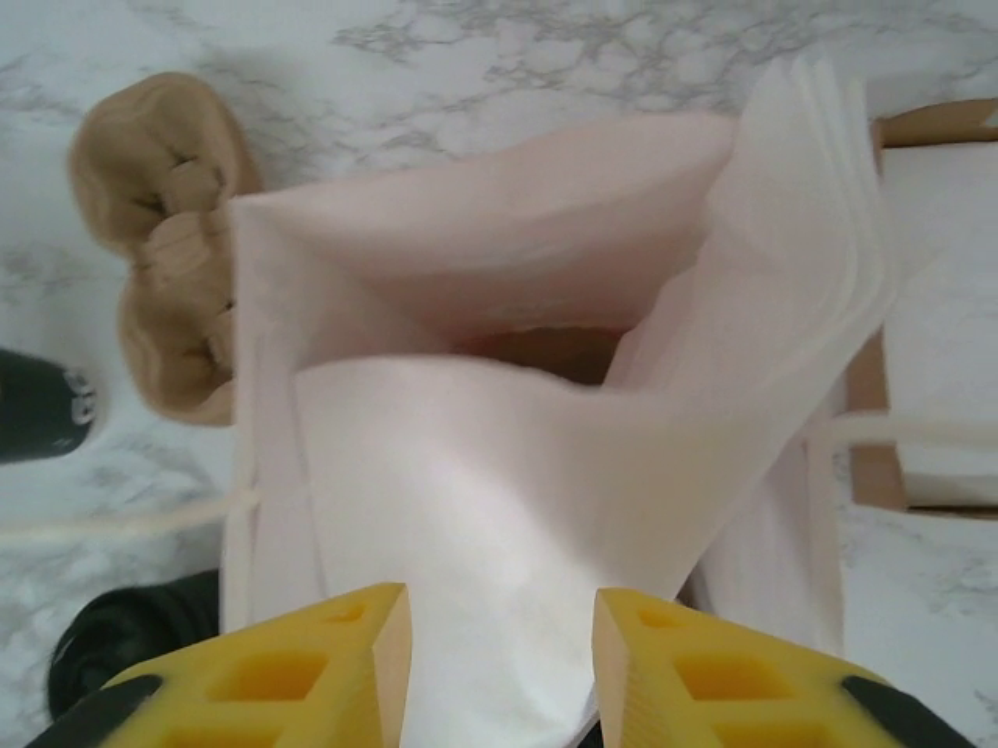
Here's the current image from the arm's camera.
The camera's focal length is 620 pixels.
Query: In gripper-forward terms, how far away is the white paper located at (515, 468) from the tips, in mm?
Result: 51 millimeters
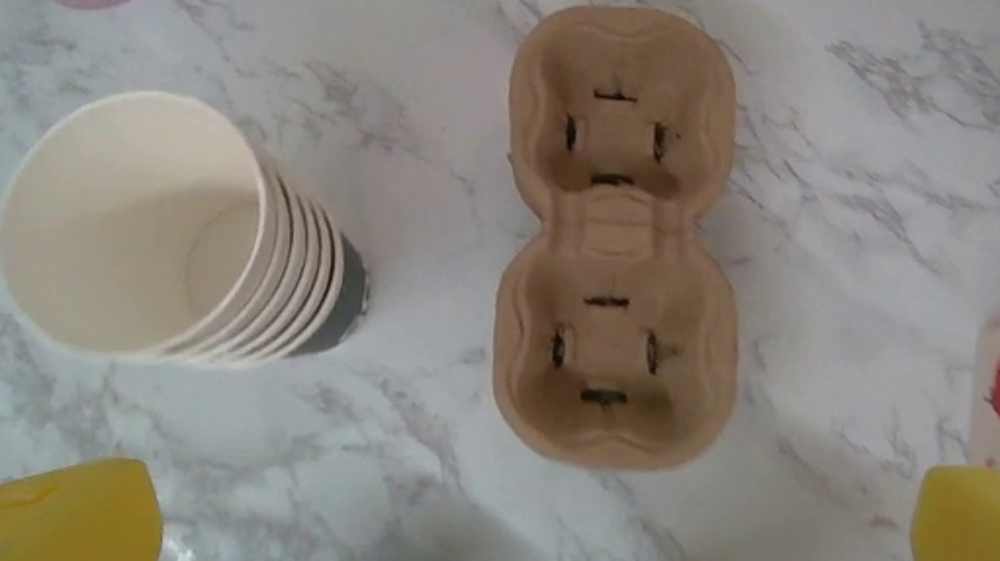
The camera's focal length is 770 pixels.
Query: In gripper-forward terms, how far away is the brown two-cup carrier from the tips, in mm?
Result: 244 millimeters
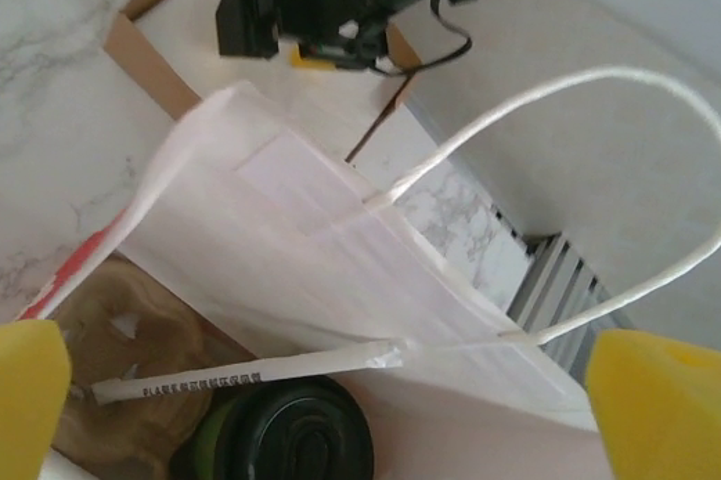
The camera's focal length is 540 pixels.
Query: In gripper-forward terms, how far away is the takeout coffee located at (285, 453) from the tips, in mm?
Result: 97 millimeters
